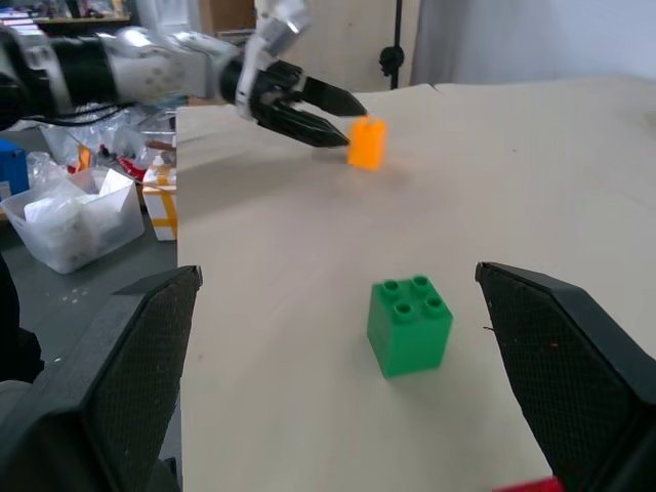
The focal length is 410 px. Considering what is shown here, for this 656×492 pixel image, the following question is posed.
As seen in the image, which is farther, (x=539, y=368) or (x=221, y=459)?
(x=221, y=459)

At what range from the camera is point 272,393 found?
19.6 cm

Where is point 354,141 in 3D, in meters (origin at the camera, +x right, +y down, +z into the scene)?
(0.031, -0.100, 0.394)

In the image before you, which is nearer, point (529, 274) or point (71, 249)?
point (529, 274)

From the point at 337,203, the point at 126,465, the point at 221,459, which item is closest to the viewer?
the point at 126,465

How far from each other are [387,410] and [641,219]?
0.936 feet

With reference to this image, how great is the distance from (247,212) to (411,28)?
117.7cm

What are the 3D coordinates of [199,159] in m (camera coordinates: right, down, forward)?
(-0.126, -0.087, 0.415)

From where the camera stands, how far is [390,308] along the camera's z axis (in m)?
0.195

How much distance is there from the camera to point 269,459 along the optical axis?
169mm

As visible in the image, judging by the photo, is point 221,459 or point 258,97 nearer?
point 221,459

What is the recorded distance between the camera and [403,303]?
192 mm

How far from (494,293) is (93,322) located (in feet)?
0.276

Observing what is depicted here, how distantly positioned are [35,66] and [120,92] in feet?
0.204

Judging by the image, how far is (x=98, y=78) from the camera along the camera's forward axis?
339 millimetres

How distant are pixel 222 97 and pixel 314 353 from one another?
0.926 feet

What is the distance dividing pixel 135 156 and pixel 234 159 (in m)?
1.349

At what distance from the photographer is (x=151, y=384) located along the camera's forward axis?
7.1 cm

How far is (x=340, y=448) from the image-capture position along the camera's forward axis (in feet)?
0.569

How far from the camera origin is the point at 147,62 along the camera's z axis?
0.351m

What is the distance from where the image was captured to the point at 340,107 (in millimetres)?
419

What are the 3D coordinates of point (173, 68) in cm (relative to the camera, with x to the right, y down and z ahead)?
(-13.4, -15.9, 36.3)

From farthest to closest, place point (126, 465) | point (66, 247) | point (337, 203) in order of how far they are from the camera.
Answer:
point (66, 247) > point (337, 203) > point (126, 465)
